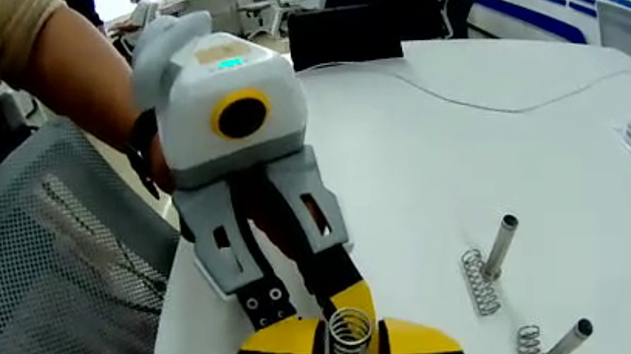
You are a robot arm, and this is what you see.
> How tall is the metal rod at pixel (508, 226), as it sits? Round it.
6 cm
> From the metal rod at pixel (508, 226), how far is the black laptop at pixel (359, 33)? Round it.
50 cm
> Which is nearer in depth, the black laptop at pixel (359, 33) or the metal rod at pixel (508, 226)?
the metal rod
